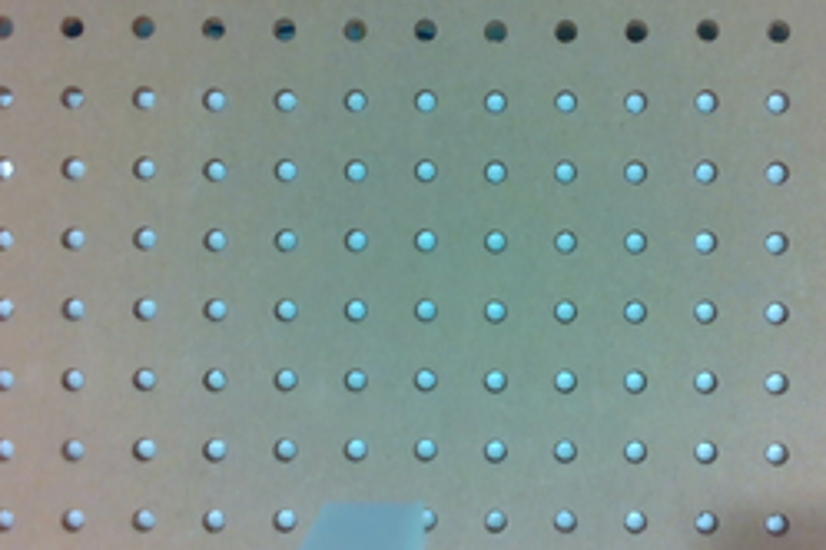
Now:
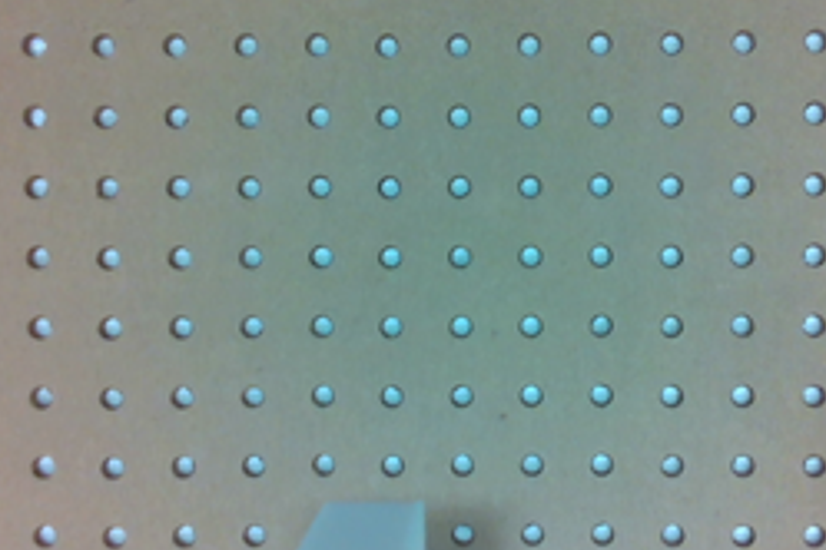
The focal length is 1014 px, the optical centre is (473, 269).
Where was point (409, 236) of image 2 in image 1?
[234, 429]
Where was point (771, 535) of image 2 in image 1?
out of view
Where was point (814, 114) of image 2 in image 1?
[635, 312]
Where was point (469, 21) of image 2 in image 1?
[297, 217]
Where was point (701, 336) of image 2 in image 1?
[525, 531]
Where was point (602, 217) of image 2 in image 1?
[427, 411]
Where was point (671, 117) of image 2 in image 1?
[496, 312]
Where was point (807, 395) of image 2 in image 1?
out of view
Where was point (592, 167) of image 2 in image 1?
[417, 361]
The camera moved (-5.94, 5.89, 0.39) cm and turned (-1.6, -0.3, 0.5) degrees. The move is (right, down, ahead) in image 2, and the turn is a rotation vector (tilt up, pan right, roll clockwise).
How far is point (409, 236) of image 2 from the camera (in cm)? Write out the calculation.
Same point in image 1: (234, 429)
Lens distortion: small
With the camera's turn undone = (234, 429) rotated by (1.6, 0.3, -0.5) degrees = (242, 402)
Parallax in x = 242 − 409 = -167 px
Pixels from centre = 242 − 473 = -231 px
Depth = (focal length × move right − pixels from centre × move ahead) / parallax = (1014 × (-5.94) − (-231) × 0.39) / (-167) = (-6023.16 − (-90.09)) / (-167) = -5933.07 / (-167) = 35.5 cm
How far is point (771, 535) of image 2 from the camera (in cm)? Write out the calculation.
Same point in image 1: out of view, so can't triangulate
Depth by eye ≈ 36.3 cm
